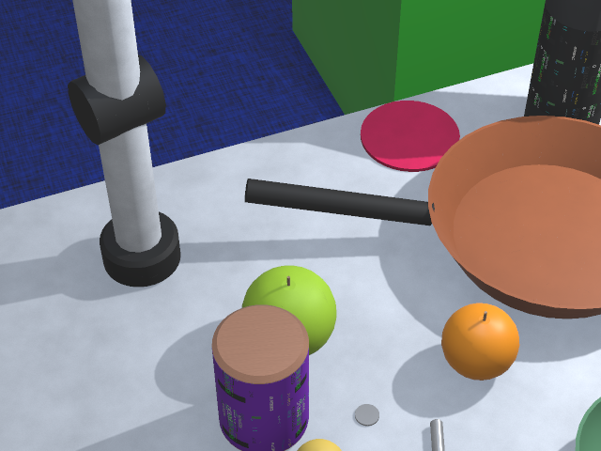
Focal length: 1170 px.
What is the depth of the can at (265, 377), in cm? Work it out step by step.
Real size ≈ 7.1 cm
Edges: (215, 377), (308, 377)
Size in the image = 308 - 215 = 93 px
Distance = focal length · real size / size in the image = 1170 · 7.1 / 93 = 89.3 cm
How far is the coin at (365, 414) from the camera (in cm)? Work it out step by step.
Real size ≈ 1.9 cm
Edges: (355, 414), (378, 414)
Size in the image = 378 - 355 = 23 px
Distance = focal length · real size / size in the image = 1170 · 1.9 / 23 = 96.7 cm
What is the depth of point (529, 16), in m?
2.21
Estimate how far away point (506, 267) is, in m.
1.07
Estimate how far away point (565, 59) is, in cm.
110.2
